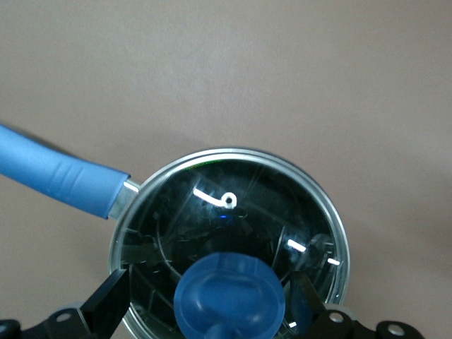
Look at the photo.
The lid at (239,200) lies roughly 0.052 m from the fingertips.
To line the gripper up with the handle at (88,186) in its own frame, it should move 0.088 m left and 0.050 m up.
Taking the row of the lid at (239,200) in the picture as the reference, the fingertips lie below it.
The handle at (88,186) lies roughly 0.105 m from the fingertips.
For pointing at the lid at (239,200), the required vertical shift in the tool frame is up.
